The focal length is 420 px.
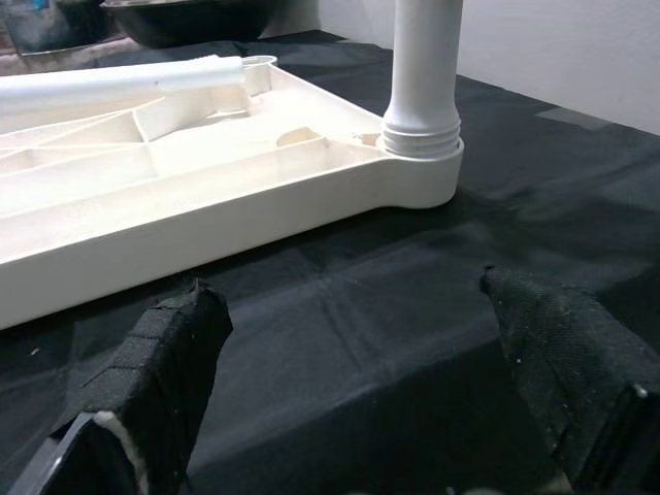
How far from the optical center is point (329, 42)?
2.635ft

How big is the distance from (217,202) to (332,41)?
71.1 cm

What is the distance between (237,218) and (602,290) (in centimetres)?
18.7

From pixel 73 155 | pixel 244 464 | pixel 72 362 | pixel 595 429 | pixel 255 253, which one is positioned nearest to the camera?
pixel 595 429

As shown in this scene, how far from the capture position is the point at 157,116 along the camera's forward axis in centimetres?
38.6

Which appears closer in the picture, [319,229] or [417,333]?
[417,333]

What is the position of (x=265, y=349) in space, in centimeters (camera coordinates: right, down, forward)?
(-2.9, 4.5, 18.5)

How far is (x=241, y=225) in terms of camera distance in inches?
8.95

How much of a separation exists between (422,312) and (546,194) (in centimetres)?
15.0

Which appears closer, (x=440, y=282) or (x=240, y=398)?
(x=240, y=398)

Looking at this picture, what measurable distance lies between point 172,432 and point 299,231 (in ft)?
0.606

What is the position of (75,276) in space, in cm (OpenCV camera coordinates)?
(-12.1, 1.4, 19.8)

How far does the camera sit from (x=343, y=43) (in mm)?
783

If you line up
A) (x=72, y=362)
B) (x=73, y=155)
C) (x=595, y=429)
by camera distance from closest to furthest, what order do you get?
(x=595, y=429) → (x=72, y=362) → (x=73, y=155)

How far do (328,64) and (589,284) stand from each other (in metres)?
0.557

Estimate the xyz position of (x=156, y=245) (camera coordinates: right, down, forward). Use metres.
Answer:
(-0.087, -0.001, 0.208)

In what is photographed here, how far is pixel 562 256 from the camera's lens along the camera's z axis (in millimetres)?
227

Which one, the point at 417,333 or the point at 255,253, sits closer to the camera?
the point at 417,333

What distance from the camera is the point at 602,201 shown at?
10.79 inches

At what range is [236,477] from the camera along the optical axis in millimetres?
146

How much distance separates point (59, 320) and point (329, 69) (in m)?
0.523

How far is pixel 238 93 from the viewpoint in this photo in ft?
1.424

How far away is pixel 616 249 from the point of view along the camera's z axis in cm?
22.9
